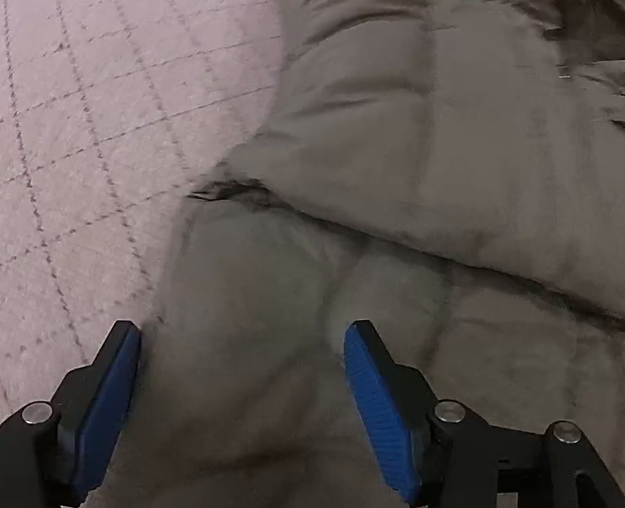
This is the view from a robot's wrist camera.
Operator: Along the viewing direction, how far away is point (x=163, y=215)? Answer in a sentence.
Robot: In this image, the depth of point (x=163, y=215) is roughly 0.160 m.
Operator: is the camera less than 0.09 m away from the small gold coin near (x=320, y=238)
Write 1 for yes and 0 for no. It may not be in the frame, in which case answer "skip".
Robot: skip
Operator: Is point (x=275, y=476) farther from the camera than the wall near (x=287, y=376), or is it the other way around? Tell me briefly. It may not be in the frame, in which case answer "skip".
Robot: skip
Operator: Which one is less deep in the scene, the grey-green padded jacket near (x=439, y=187) or point (x=192, y=99)? Answer in a sentence. It may not be in the frame, in which case answer "skip".
Robot: Measured from the camera, the closer of the grey-green padded jacket near (x=439, y=187) and point (x=192, y=99) is the grey-green padded jacket near (x=439, y=187).
